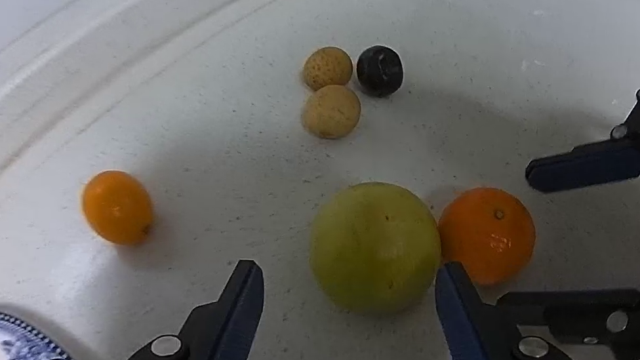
Which way in the image would the large yellow-green fruit at pixel [373, 238] need to slide to cover the small orange at pixel [486, 229], left or right? right
Which side of the small orange at pixel [486, 229] needs a block so the large yellow-green fruit at pixel [373, 238] can't slide sideways into it, left or right, from the camera's view? left
